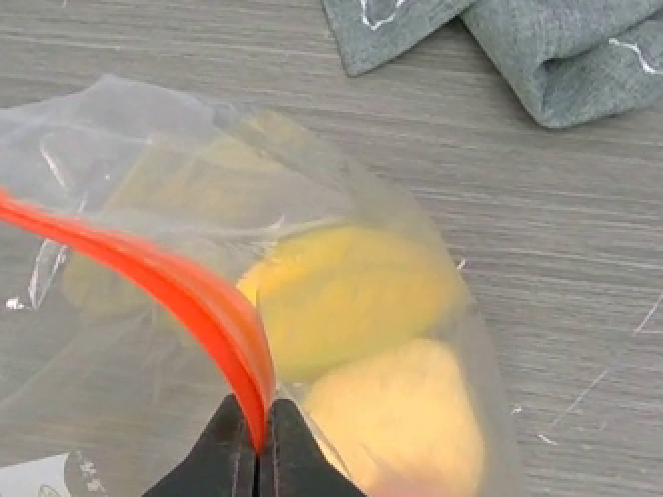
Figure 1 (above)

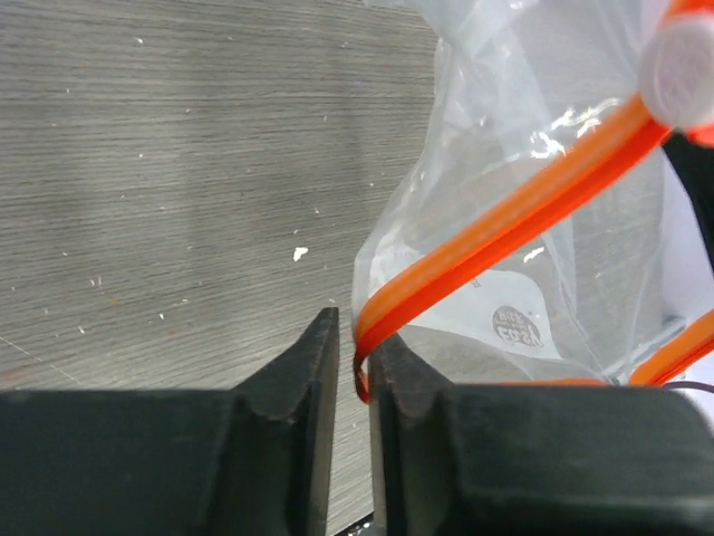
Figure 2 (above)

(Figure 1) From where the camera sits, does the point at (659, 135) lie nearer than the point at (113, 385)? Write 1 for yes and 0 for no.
0

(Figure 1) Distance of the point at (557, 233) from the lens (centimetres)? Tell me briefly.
Somewhere near 38.9 cm.

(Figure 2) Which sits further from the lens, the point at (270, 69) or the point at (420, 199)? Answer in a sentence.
The point at (420, 199) is more distant.

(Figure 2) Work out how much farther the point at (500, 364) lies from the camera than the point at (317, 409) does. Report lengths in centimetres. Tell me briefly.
Approximately 29.2 cm.

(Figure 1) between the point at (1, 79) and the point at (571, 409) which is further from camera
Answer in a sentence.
The point at (1, 79) is the farther one.

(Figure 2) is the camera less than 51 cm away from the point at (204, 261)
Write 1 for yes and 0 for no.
1

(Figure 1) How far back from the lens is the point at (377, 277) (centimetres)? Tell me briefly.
Maybe 32.9 cm.

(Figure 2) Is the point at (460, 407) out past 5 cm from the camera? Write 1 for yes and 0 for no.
0

